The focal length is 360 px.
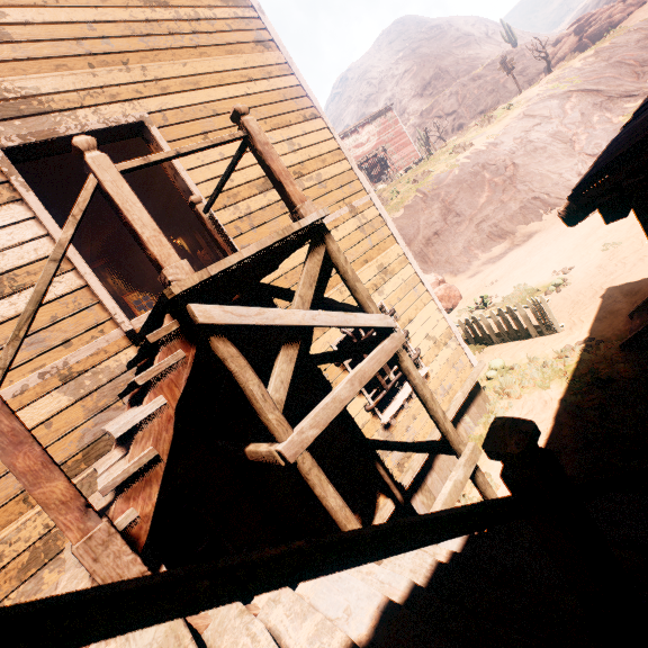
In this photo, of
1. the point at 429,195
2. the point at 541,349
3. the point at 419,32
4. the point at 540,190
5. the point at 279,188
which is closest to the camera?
the point at 279,188

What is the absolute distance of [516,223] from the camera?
1877cm

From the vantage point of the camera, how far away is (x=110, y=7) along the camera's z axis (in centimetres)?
483

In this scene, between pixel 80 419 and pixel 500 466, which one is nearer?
pixel 80 419

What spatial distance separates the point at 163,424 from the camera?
2450 mm

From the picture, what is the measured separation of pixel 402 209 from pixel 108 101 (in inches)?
768

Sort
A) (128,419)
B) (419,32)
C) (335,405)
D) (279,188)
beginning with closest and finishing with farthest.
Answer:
(128,419) < (335,405) < (279,188) < (419,32)

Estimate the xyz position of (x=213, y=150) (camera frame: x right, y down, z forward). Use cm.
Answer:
(-158, -251, 517)

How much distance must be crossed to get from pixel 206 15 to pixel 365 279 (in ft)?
16.0

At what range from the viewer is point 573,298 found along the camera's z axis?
30.7 ft

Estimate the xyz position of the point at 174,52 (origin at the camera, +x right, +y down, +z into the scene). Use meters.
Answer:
(-2.15, -3.95, 5.20)

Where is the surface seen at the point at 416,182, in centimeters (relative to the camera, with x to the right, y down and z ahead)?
(616, -934, 2320)

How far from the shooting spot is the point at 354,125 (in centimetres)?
3608

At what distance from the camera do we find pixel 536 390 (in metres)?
7.10

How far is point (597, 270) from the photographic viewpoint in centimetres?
989

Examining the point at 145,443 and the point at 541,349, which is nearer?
the point at 145,443

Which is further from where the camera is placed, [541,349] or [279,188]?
[541,349]

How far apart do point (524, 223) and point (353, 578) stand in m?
20.6

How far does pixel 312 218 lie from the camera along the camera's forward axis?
3200mm

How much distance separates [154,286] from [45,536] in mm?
11675

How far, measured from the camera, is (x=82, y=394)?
12.4ft

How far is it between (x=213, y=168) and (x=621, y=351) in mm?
7826

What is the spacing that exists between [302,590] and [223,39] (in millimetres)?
7219
